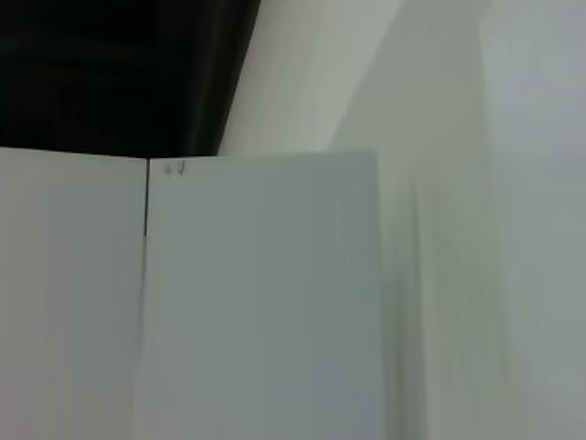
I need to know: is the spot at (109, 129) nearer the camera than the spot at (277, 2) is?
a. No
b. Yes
a. No

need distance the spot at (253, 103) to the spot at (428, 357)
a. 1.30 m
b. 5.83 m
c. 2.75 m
a. 1.30 m

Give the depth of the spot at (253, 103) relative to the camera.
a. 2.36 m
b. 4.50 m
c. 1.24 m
a. 2.36 m

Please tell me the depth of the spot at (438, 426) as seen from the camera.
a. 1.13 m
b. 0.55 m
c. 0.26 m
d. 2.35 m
a. 1.13 m

